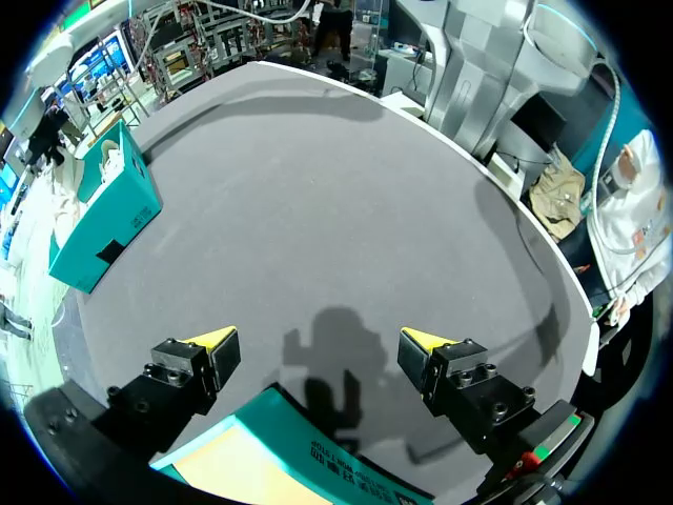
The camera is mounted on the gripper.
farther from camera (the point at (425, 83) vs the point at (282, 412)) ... the point at (425, 83)
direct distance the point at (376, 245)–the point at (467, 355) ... 0.28 meters
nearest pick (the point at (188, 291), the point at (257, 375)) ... the point at (257, 375)
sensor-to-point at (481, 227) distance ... 0.36 meters
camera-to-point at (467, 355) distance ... 0.07 meters
